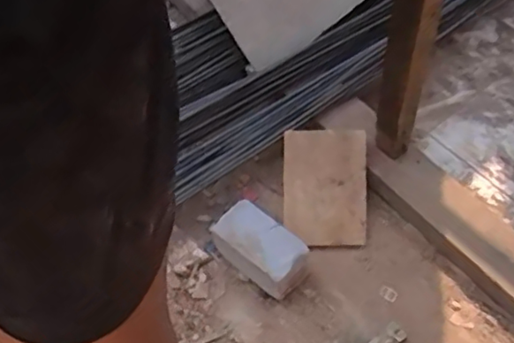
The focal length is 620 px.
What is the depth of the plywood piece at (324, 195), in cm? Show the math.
Edges: (324, 129), (324, 247)
Physical size ≈ 25.4 cm
Size in pixels = 247 - 129 = 118 px
Depth = focal length × physical size / size in pixels = 620 × 25.4 / 118 = 133.5 cm
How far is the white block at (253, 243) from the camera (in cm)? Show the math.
Edges: (221, 215), (303, 279)
Physical size ≈ 21.5 cm
Size in pixels = √((303 - 221)² + (279 - 215)²) = 104 px
Depth = focal length × physical size / size in pixels = 620 × 21.5 / 104 = 128.2 cm
